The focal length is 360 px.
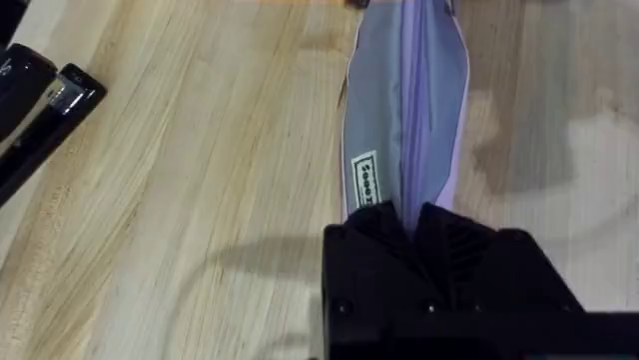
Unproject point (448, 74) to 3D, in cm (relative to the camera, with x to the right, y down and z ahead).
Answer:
(7.4, -6.1, 20.4)

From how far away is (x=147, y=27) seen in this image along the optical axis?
33.3 cm

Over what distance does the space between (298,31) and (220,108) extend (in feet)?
0.317

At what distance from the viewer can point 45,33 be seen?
1.114ft

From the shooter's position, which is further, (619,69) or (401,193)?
(619,69)

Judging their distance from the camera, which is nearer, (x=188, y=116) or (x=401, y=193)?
(x=401, y=193)

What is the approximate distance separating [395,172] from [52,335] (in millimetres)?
275

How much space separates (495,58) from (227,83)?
225 mm

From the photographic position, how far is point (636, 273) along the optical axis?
250mm

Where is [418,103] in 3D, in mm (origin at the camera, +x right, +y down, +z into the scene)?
(54, -43, 194)

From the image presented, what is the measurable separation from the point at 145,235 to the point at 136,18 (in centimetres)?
20.3

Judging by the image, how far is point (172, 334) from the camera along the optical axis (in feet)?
0.859

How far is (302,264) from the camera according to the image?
0.268m

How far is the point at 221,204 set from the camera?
0.284 metres

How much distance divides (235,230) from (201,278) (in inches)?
1.68

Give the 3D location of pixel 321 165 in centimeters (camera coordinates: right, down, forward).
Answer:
(0.4, -1.4, 28.6)

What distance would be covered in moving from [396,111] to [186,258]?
18.9cm

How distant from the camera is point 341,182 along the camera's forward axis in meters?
0.282

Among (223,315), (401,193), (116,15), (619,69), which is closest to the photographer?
(401,193)

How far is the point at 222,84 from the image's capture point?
1.023 feet

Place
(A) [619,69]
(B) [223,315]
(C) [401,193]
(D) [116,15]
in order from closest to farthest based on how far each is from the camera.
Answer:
(C) [401,193]
(B) [223,315]
(A) [619,69]
(D) [116,15]

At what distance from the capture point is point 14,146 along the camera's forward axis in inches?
11.47

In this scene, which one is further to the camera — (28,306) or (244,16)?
(244,16)
